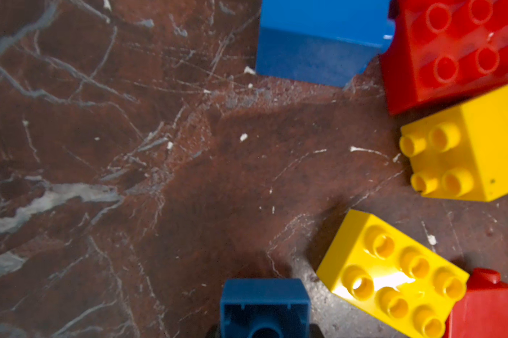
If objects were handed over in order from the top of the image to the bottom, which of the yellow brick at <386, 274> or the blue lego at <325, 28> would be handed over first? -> the blue lego
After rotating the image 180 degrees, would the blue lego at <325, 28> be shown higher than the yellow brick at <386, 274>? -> no
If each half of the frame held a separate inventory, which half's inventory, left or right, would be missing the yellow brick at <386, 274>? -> left
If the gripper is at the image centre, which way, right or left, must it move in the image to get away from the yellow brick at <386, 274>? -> left
